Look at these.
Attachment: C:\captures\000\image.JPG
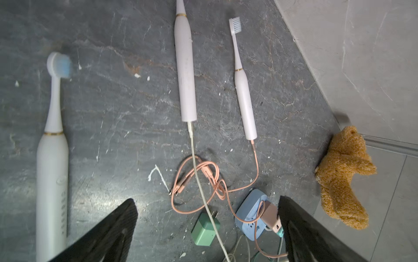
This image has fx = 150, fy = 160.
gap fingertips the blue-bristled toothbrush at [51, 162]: 0.173 m
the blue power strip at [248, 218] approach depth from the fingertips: 0.146 m
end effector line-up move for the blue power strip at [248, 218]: Right 0.090 m and down 0.239 m
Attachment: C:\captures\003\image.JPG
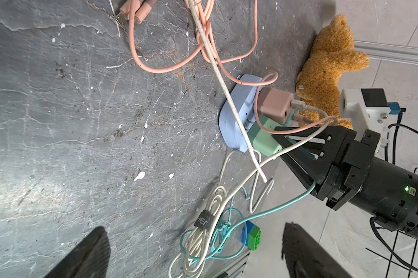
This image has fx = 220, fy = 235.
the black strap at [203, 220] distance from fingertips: 0.258 m
